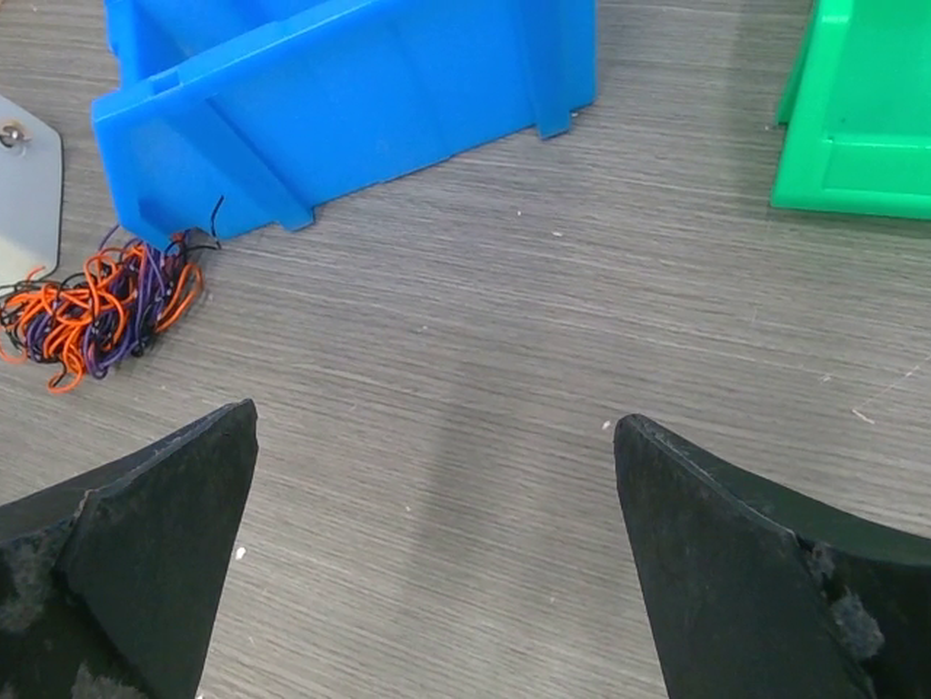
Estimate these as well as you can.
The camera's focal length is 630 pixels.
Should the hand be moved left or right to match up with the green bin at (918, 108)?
Right.
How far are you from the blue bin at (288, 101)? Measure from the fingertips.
About 16.2 cm.
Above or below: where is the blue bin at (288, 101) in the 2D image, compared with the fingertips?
Above.
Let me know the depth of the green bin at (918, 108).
About 26.3 cm.
